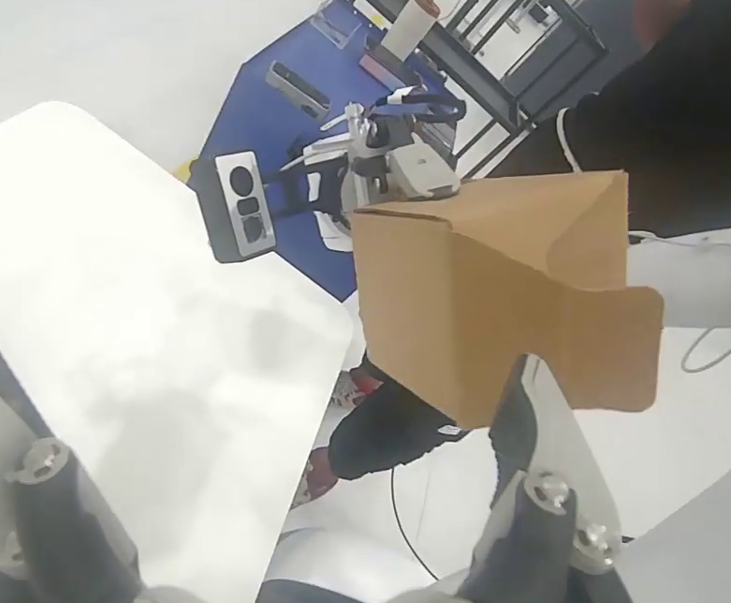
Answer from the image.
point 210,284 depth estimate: 25.0 inches
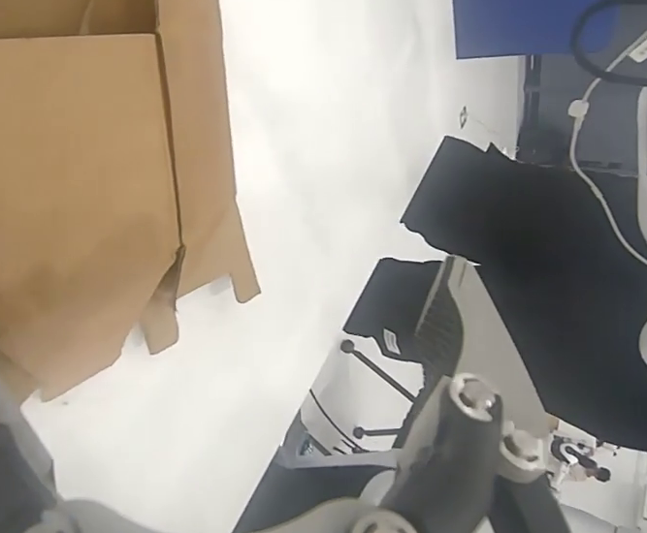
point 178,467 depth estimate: 10.2 inches
